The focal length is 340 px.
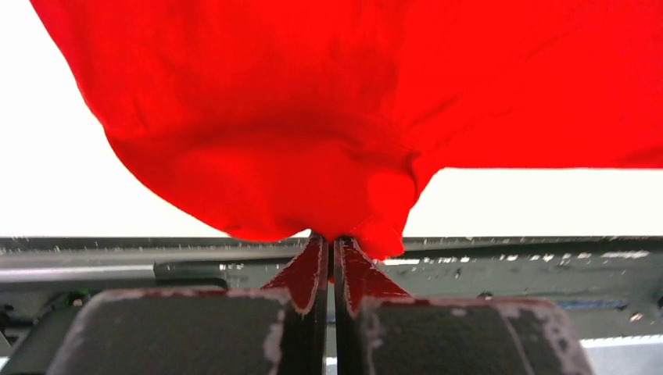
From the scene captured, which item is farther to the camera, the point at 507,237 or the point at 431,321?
the point at 507,237

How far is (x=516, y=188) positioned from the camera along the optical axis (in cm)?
24.6

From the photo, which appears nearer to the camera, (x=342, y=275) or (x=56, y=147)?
(x=342, y=275)

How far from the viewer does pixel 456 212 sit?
25.1cm

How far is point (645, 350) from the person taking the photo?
0.370 m

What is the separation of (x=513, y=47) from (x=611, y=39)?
0.190ft

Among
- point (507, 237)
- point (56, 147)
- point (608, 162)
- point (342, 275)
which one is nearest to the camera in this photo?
point (342, 275)

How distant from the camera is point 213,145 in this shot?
0.191 meters

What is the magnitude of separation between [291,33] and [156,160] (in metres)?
0.103

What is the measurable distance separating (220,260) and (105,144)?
10.8cm

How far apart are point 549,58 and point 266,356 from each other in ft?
0.750

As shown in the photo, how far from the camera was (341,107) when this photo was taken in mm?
196

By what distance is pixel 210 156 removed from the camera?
7.53 inches

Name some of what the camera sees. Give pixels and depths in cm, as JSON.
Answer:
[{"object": "cloth", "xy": [328, 133], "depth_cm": 20.0}]

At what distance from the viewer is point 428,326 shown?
0.103 ft

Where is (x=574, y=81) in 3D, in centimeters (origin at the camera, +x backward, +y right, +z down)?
(-20.2, 14.3, -6.5)

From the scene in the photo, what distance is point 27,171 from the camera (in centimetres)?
20.2

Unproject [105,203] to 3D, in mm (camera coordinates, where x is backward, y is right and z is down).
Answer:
(-218, -150, 9)
